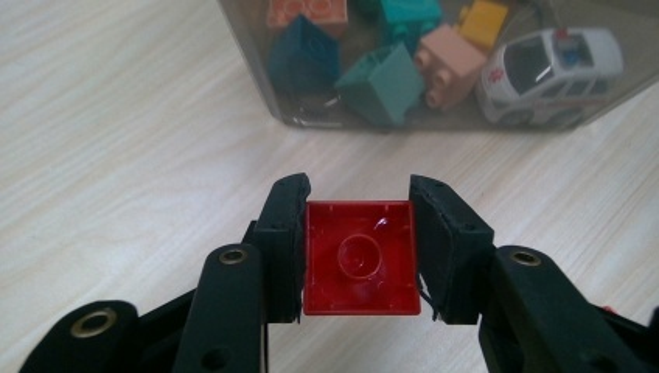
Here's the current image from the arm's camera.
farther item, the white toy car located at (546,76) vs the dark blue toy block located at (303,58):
the white toy car
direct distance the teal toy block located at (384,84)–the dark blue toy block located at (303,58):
4.1 centimeters
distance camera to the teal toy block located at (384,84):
16.0 centimeters
